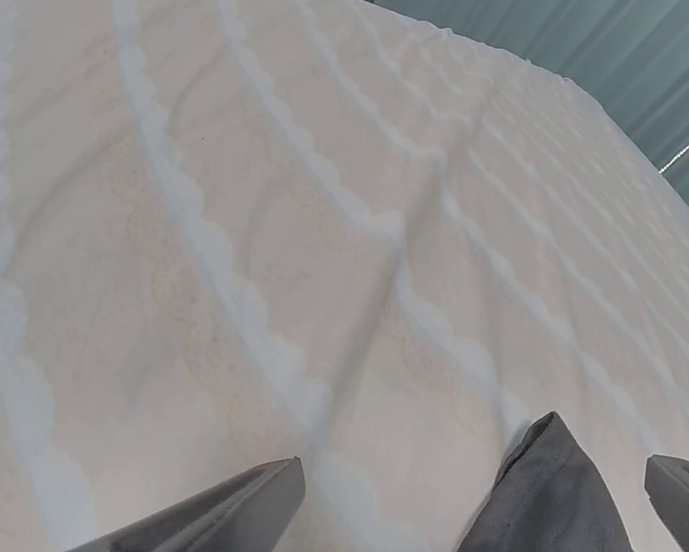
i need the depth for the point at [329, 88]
That's 24.6cm.

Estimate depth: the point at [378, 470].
11.3cm.

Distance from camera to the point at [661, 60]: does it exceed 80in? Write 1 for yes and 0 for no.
0

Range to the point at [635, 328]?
22.5cm from the camera.

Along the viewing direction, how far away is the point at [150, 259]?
It's roughly 13.1cm from the lens.

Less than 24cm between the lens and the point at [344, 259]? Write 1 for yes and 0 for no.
1

